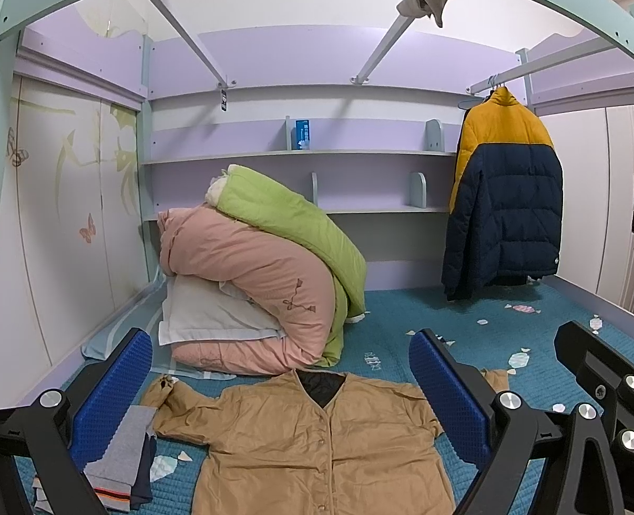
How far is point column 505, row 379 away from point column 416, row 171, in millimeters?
903
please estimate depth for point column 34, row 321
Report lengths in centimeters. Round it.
59
